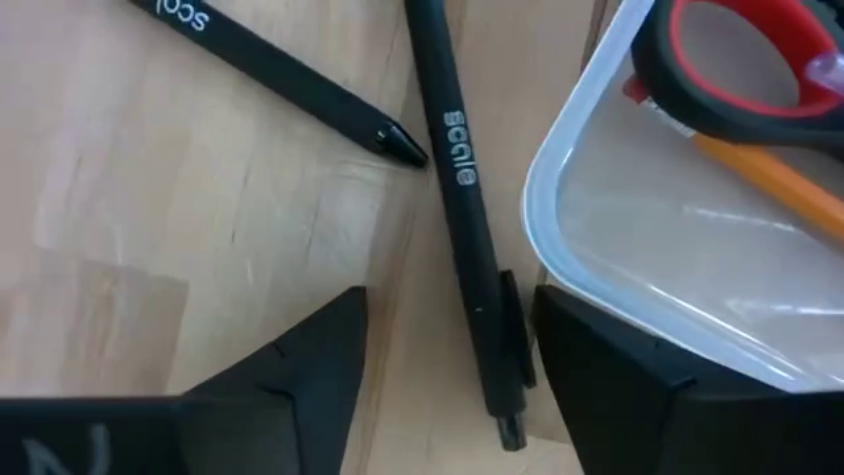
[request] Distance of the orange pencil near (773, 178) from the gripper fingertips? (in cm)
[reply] about 7.8 cm
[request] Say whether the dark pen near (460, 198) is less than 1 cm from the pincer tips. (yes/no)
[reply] no
